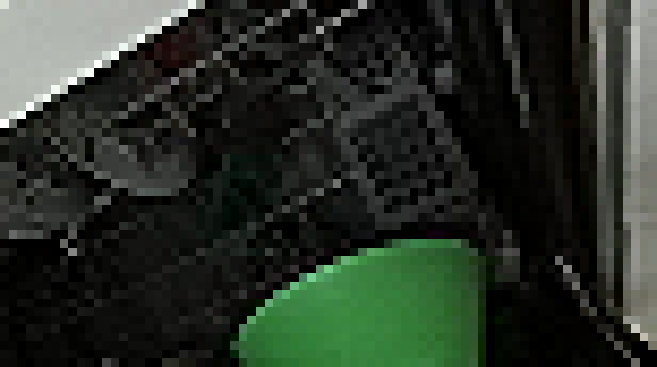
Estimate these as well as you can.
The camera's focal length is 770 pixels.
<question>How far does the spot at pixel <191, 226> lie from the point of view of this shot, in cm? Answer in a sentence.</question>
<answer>The spot at pixel <191, 226> has a depth from the camera of 87.4 cm.</answer>
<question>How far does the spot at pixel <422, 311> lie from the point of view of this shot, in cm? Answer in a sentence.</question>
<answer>The spot at pixel <422, 311> has a depth from the camera of 56.9 cm.</answer>
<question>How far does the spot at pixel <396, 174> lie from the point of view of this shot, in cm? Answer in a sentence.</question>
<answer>The spot at pixel <396, 174> has a depth from the camera of 65.3 cm.</answer>
